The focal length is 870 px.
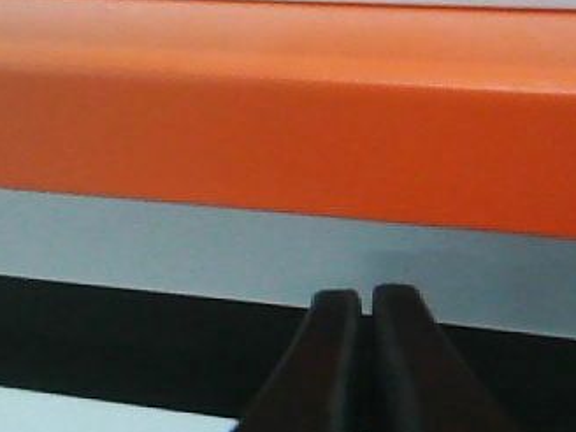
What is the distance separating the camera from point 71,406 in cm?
20.8

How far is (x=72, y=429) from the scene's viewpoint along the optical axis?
0.672 ft

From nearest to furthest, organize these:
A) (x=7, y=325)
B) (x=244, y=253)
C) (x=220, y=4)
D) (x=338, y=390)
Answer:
(x=338, y=390) → (x=220, y=4) → (x=244, y=253) → (x=7, y=325)

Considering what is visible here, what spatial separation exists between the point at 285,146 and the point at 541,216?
0.126 ft

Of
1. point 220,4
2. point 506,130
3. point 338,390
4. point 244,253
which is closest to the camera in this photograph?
point 338,390

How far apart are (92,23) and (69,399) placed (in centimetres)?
10.2

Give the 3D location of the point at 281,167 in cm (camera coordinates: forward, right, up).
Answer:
(13.0, -0.1, 0.7)

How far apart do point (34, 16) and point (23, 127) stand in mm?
18

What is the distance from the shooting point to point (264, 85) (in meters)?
0.124

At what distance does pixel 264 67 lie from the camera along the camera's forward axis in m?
0.124

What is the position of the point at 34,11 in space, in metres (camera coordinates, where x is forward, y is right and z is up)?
(0.144, -0.041, 0.034)

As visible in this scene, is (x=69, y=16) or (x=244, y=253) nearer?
(x=69, y=16)

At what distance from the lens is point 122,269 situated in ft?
0.600

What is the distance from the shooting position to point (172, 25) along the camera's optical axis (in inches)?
5.29

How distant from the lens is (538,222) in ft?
0.403

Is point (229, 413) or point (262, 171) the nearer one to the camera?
point (262, 171)

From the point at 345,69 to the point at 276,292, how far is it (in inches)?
2.48

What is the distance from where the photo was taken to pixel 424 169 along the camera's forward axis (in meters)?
0.124

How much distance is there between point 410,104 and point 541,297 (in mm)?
53

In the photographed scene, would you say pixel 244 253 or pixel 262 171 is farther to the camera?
pixel 244 253

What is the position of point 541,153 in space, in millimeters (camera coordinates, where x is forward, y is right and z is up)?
(117, 35, 8)

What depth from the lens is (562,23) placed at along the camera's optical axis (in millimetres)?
121

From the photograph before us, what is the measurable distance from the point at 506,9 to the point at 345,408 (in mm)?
67
